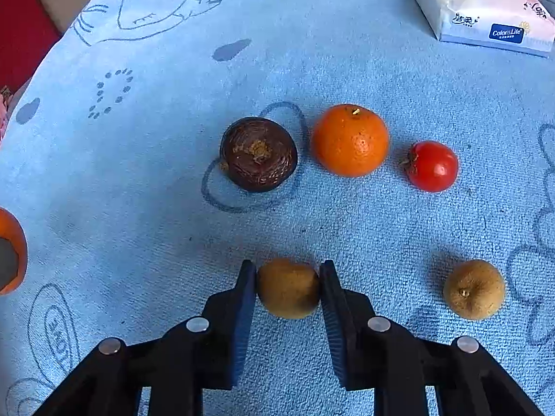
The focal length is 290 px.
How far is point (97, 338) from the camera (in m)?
0.134
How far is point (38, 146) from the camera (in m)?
0.202
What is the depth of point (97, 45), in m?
0.246
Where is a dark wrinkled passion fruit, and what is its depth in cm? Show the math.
Pixel: (258, 154)
Endpoints: (229, 126), (283, 180)
Size in the image = √((283 - 229)² + (180 - 126)²) = 76 px
Physical size ≈ 4.1 cm
Depth = focal length · physical size / size in the image = 290 · 4.1 / 76 = 15.6 cm
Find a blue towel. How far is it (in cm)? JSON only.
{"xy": [145, 193], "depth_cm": 17.6}
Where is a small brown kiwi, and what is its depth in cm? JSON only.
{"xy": [289, 288], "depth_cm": 11.3}
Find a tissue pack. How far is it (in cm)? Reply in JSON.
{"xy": [484, 7], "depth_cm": 15.7}
